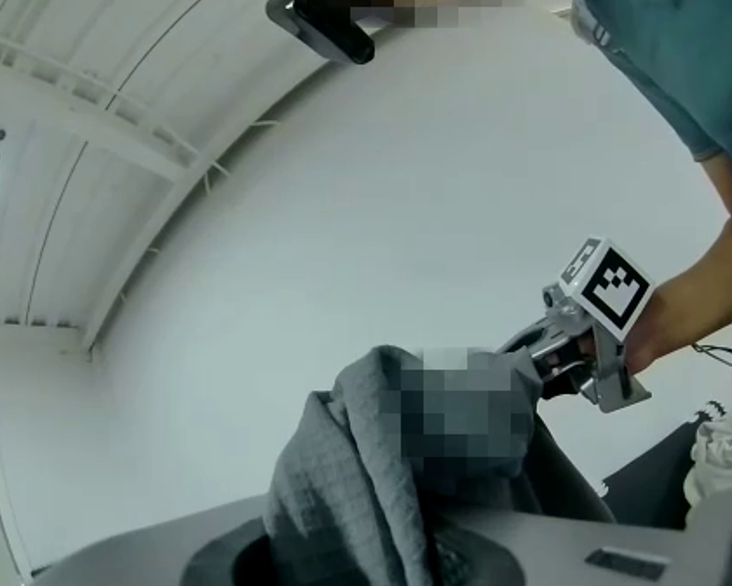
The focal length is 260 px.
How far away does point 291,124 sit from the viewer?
1161mm

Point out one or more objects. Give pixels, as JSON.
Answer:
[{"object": "fabric", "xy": [359, 492]}]

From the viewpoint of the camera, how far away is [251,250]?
111.8 centimetres

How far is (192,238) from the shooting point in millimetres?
1234

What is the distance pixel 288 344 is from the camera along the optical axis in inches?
39.84

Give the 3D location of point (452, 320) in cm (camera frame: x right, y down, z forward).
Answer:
(27.6, 8.1, 83.1)

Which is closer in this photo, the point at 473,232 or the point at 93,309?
the point at 473,232

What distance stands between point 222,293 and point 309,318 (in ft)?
1.591

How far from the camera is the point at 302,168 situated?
1.106 meters

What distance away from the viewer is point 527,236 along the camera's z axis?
80.3cm

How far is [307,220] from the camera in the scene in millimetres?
1059

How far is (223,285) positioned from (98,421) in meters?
2.021

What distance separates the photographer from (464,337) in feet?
2.657

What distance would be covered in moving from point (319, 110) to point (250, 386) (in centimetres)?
130.2

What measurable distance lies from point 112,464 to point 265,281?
2.210 metres

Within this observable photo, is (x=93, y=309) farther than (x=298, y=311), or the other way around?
(x=93, y=309)

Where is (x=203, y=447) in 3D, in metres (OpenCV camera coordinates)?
(-0.868, 0.805, 1.087)
